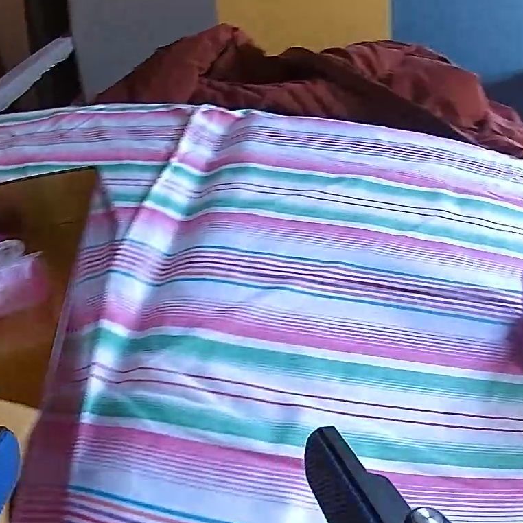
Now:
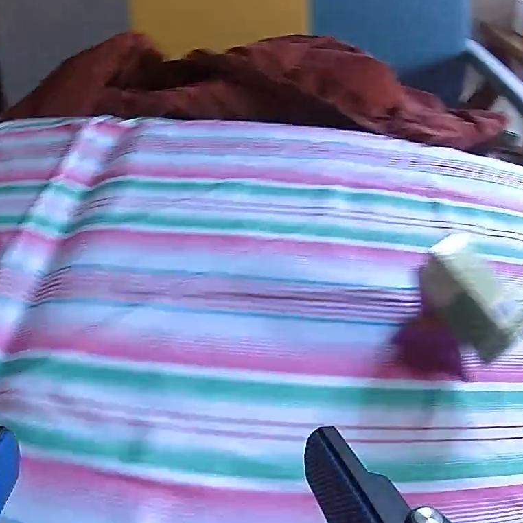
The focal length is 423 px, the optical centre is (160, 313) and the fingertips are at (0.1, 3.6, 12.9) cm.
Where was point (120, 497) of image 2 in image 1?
[271, 478]
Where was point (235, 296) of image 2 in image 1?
[364, 286]
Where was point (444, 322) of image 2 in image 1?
out of view
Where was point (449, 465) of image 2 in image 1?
out of view
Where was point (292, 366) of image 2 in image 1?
[422, 356]
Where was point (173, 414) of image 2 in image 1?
[317, 397]
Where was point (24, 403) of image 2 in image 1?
[162, 380]
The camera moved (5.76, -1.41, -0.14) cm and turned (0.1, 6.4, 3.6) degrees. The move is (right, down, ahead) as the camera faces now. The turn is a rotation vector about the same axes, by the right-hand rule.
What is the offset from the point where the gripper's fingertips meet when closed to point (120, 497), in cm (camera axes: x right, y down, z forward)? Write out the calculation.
In image 1: (271, 478)
Lens distortion: too large to triangulate
Estimated depth ≈ 20.0 cm
Right of the camera ≈ -2.0 cm
Down from the camera ≈ 9.4 cm
From the fingertips = (right, down, depth) − fingertips = (-2.0, 9.4, 20.0) − (0.1, 3.6, 12.9) = (-2.1, 5.8, 7.1) cm
Between the fingers? no
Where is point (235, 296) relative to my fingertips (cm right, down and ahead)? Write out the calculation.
In image 1: (364, 286)
Lens distortion: too large to triangulate
Estimated depth ≈ 27.2 cm
Right of the camera = (x − centre x) × depth ÷ focal length = (235 − 160) × 27.2 ÷ 423 = 4.8 cm
Down from the camera = (y − centre y) × depth ÷ focal length = (296 − 313) × 27.2 ÷ 423 = -1.1 cm
From the fingertips = (right, down, depth) − fingertips = (4.8, -1.1, 27.2) − (0.1, 3.6, 12.9) = (4.7, -4.7, 14.3) cm
Between the fingers? no
